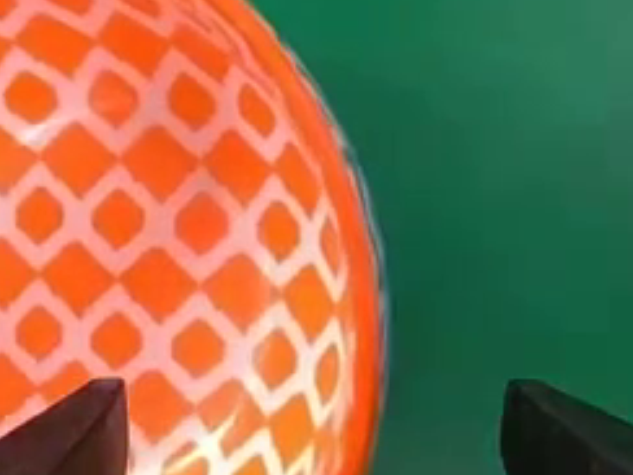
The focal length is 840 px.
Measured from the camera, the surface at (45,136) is 15.0 centimeters away.
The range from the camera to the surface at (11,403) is 15.4 centimeters.
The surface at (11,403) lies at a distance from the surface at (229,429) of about 4.4 centimeters.
